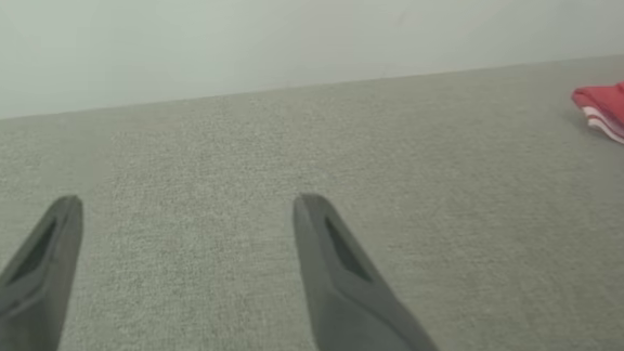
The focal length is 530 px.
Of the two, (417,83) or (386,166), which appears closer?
(386,166)

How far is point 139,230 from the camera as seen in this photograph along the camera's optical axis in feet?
0.789

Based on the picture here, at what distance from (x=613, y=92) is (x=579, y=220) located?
11.3cm

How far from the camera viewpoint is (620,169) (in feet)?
1.022

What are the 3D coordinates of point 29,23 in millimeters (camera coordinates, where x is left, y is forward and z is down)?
(279, 486, -156)

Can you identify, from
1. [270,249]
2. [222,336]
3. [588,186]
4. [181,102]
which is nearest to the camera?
[222,336]

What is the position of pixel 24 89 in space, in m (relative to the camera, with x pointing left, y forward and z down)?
(0.303, 0.515, -0.095)

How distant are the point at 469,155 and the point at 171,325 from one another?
193 mm

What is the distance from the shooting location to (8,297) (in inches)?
2.81

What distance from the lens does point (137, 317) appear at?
0.197 meters

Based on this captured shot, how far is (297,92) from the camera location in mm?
408

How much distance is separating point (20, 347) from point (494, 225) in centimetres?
22.4

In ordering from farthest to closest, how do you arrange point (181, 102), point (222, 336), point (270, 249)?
point (181, 102) → point (270, 249) → point (222, 336)

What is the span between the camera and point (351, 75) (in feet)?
2.026

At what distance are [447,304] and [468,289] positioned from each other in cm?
1.3

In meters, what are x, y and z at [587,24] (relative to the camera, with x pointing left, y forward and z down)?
(-0.298, 0.665, -0.166)

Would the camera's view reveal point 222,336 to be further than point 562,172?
No

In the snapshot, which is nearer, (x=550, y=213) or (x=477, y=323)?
(x=477, y=323)

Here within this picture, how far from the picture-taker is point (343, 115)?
364 millimetres

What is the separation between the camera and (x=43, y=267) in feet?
0.257

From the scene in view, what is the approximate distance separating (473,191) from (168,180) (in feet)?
0.506

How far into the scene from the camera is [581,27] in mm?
664

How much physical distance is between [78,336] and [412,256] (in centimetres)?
14.1
